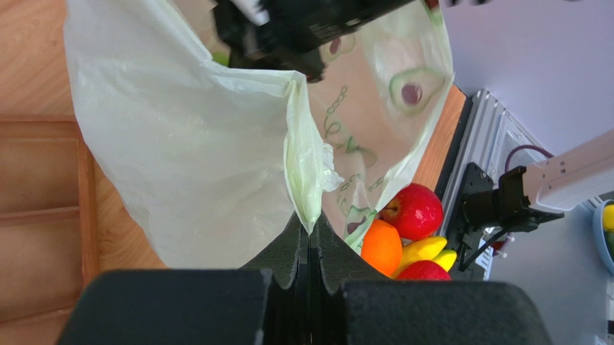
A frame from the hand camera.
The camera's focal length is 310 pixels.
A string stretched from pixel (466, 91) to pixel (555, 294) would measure 0.472 meters.
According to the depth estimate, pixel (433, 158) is 0.567 meters from the camera.
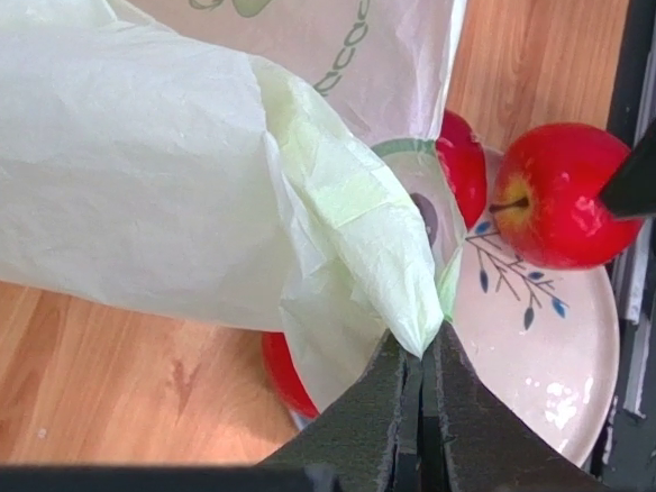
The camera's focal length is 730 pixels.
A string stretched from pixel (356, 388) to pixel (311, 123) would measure 0.055 meters.
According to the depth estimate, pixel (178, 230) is 0.151 meters from the camera.
